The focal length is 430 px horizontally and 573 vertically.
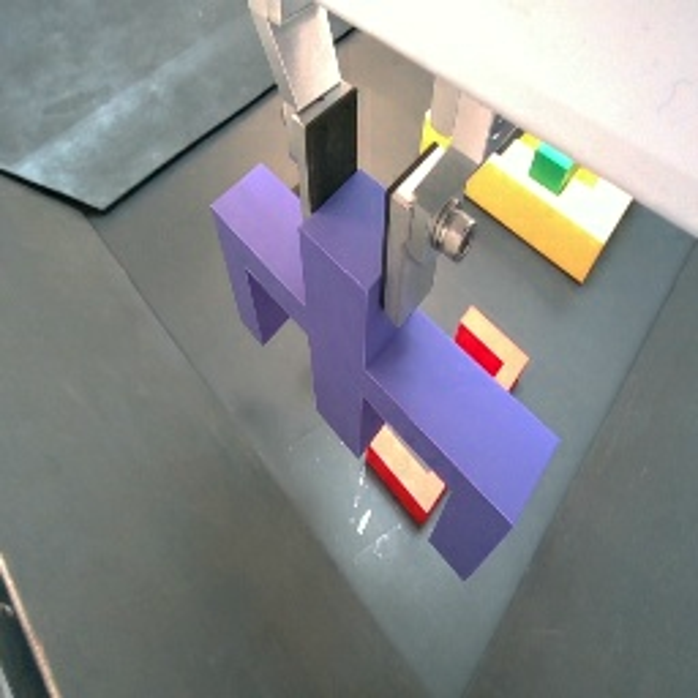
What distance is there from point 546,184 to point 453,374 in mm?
389

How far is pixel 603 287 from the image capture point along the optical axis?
47.6cm

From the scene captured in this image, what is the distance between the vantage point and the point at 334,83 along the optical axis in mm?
128

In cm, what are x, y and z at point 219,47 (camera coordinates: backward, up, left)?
(-58.6, 31.4, 16.9)

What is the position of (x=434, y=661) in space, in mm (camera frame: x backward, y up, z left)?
(-330, -184, -73)

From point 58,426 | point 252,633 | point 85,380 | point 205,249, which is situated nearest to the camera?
point 252,633

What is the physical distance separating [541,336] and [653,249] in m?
0.180

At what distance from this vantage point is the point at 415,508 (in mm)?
358

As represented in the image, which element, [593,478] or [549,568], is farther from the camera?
[593,478]

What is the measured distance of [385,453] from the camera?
1.207ft

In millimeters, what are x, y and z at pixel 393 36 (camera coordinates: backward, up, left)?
(-76, 42, -10)

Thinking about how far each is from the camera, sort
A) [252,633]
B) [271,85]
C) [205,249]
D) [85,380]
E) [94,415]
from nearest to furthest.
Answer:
[252,633] < [94,415] < [85,380] < [205,249] < [271,85]

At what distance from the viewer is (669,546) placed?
0.293 m

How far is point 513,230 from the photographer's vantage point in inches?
19.83

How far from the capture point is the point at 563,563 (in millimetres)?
334

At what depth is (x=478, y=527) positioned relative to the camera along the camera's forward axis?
0.485 ft

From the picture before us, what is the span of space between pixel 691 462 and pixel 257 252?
34.9 centimetres

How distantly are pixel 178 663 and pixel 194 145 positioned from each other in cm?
50.0

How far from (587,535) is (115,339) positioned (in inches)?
16.78

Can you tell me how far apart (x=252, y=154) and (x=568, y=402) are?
44.7 centimetres

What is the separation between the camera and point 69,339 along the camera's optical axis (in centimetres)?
35.8

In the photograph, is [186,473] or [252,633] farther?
[186,473]

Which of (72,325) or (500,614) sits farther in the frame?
(72,325)
